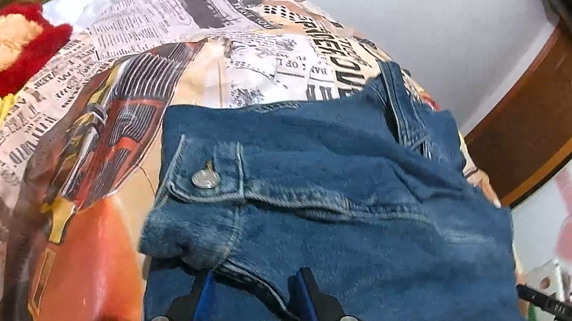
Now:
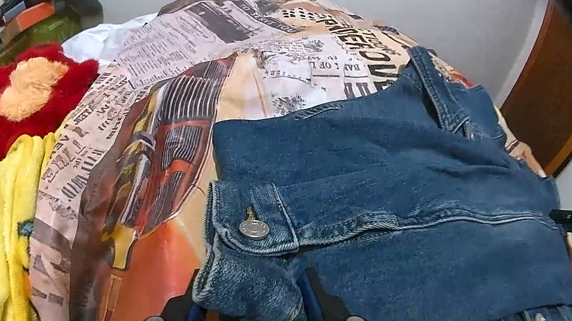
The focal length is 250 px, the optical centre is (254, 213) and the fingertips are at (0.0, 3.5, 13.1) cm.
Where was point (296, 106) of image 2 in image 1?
[254, 99]
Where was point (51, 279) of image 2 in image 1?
out of view
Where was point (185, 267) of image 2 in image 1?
[117, 245]
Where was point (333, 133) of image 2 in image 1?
[287, 130]
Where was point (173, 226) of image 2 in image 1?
[110, 204]
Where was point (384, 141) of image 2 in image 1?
[336, 145]
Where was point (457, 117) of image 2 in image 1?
[417, 135]
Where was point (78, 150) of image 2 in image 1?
[32, 115]
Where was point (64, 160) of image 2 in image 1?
[17, 123]
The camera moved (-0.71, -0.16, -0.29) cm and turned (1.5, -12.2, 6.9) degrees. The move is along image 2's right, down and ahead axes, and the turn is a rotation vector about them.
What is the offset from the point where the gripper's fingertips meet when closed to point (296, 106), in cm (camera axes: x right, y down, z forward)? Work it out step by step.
Match in image 1: (254, 99)
Lens distortion: small
Corrected for the turn = (254, 99) rotated by (-1.5, 12.2, -6.9) degrees = (294, 103)
Shift in y = 103 - 106 = -3 px, too small to triangulate
Depth ≈ 23.6 cm
Right of the camera ≈ 4.3 cm
Down from the camera ≈ -11.0 cm
Offset = (right, down, depth) - fingertips = (4.3, -11.0, 23.6) - (0.0, 3.5, 13.1) = (4.3, -14.5, 10.5) cm
If I closed now, would that point be between the fingertips? no
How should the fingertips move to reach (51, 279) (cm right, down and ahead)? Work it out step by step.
Match in image 1: out of view, so can't triangulate
Depth ≈ 14.0 cm
Right of the camera ≈ -15.7 cm
Down from the camera ≈ 5.1 cm
Offset = (right, down, depth) - fingertips = (-15.7, 5.1, 14.0) - (0.0, 3.5, 13.1) = (-15.7, 1.6, 0.9) cm
If I closed now, would that point be between the fingertips? no
